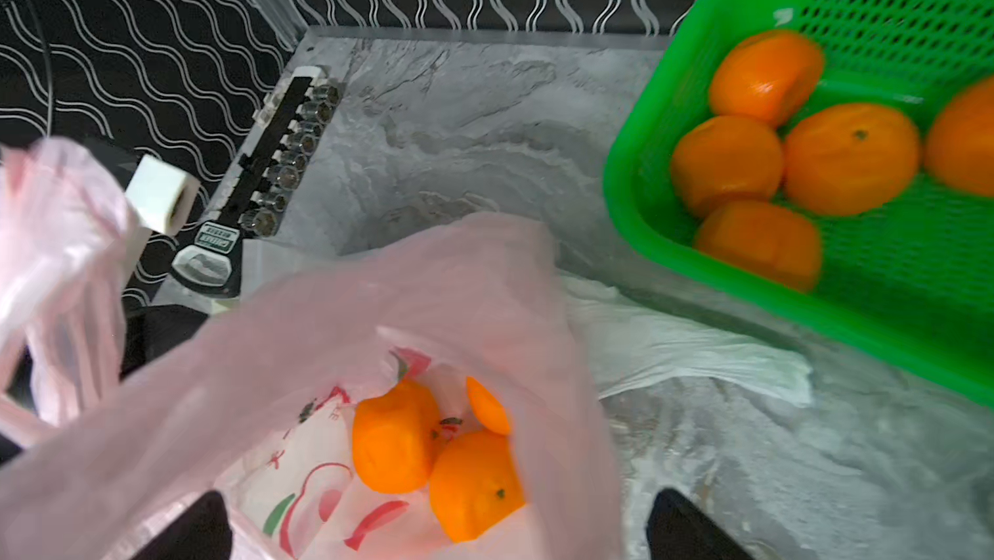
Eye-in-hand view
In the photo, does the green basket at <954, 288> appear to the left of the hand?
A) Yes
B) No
B
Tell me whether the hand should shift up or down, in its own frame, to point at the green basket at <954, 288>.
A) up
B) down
B
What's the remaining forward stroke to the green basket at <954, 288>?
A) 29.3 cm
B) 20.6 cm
B
